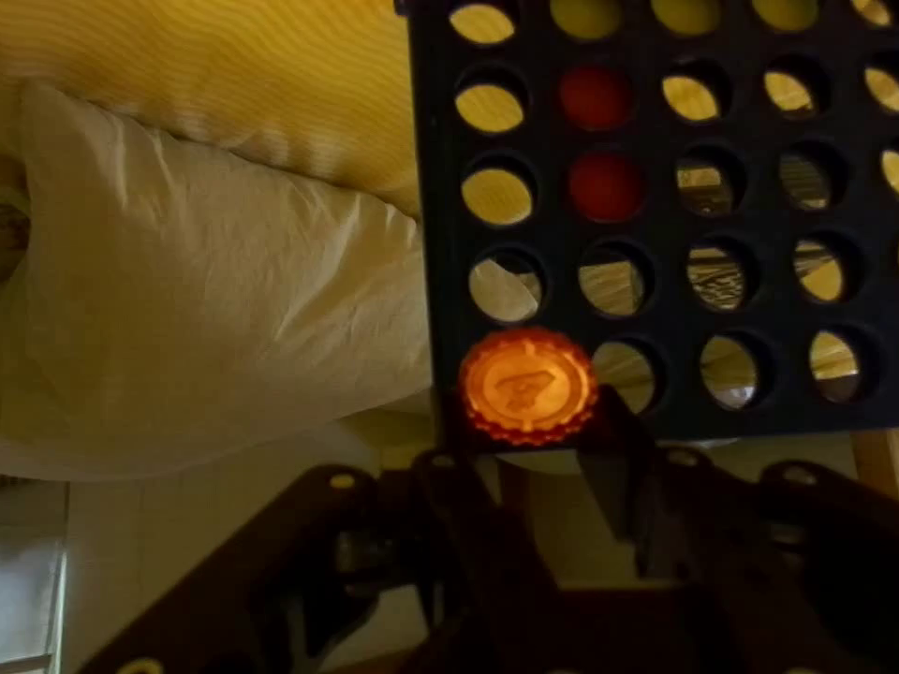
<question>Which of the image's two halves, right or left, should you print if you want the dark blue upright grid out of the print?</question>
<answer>left</answer>
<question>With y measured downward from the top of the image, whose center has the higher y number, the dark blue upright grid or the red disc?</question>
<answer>the red disc</answer>
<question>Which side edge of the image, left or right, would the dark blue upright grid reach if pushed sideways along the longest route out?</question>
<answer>left</answer>
